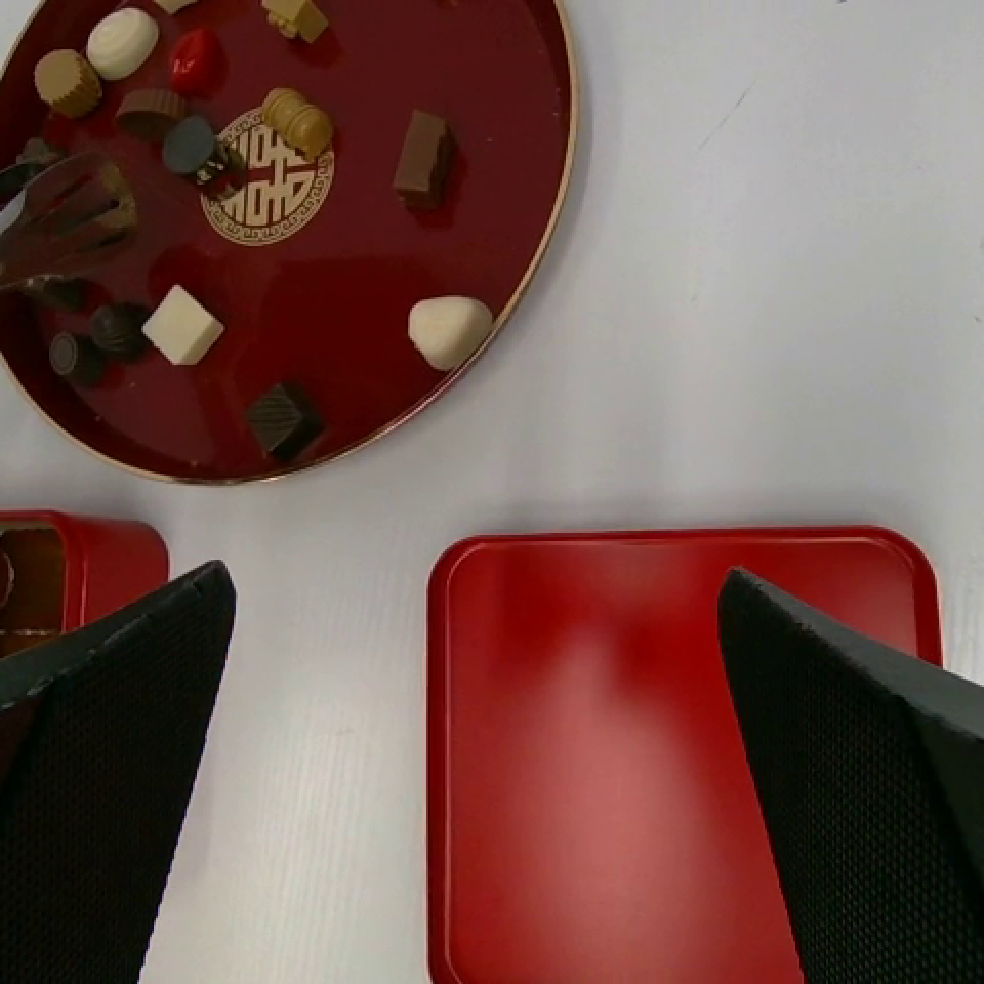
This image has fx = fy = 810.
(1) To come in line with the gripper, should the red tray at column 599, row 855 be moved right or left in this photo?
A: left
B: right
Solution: A
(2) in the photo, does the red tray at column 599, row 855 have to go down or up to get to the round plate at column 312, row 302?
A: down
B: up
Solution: B
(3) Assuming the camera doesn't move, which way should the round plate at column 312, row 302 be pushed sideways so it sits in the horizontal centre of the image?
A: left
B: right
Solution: B
